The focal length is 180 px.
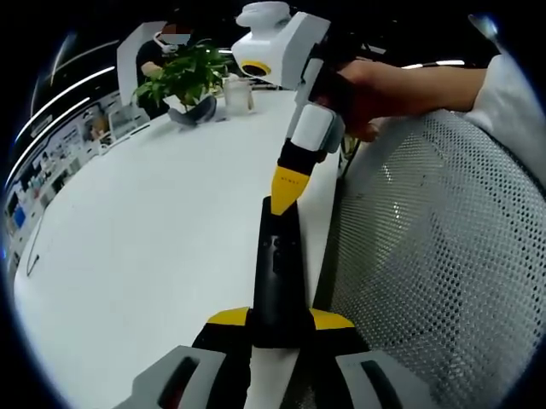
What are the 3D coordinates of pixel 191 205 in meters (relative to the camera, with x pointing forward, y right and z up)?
(0.214, -0.118, 0.015)

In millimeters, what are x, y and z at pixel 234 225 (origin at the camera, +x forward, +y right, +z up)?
(191, -52, -9)

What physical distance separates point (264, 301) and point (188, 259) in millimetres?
95

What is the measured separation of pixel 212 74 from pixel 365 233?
26.51 inches

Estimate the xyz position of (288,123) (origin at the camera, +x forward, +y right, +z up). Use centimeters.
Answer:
(45.2, 1.9, 25.8)

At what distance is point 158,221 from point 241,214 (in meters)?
0.11

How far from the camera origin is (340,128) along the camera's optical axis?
4.69 inches

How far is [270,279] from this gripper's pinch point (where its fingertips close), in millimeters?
9

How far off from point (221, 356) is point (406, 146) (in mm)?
209

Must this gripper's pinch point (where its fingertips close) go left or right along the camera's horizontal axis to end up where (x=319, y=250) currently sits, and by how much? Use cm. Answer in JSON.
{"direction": "right", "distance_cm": 3.8}

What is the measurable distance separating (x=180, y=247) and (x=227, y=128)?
388 millimetres

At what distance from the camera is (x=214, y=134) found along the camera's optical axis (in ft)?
1.33

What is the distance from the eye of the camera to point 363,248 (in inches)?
5.95

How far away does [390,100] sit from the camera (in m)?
0.12

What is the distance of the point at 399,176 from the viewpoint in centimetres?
13.8

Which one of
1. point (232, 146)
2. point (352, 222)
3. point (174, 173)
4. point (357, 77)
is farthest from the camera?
point (232, 146)

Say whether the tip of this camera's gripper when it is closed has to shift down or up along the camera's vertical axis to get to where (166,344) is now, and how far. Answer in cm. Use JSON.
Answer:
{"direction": "down", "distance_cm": 5.4}

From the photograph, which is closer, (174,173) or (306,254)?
(306,254)

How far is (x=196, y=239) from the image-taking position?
17.7cm

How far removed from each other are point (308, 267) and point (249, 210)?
9.6 cm

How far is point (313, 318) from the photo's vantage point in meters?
0.09

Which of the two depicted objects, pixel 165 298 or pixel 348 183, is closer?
pixel 165 298

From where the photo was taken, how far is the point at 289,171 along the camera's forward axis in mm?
135

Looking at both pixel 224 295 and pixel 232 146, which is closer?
pixel 224 295

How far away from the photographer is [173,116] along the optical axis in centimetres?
42.3

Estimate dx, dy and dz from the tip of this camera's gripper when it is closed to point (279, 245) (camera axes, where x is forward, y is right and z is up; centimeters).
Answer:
(2.6, 0.0, 2.7)

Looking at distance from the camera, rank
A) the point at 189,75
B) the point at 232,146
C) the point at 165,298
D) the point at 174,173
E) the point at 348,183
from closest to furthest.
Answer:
the point at 165,298
the point at 348,183
the point at 174,173
the point at 232,146
the point at 189,75
